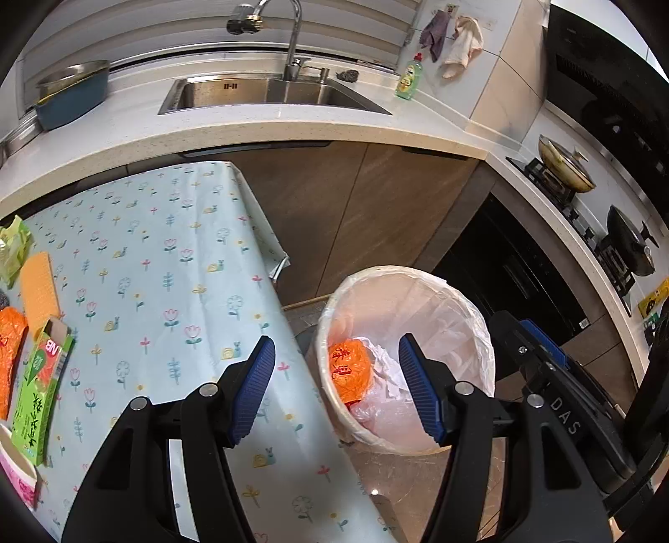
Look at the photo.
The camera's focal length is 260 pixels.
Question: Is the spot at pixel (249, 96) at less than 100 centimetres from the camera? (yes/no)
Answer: yes

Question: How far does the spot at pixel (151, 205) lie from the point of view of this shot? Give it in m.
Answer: Around 0.288 metres.

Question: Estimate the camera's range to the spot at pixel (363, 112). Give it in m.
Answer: Approximately 0.537 metres.

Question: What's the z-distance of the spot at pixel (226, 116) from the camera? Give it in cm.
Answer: 36.8 centimetres.

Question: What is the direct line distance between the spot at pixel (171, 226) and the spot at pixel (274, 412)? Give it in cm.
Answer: Best guess: 25.0 centimetres.

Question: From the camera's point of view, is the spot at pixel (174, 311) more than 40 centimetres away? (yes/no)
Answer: no

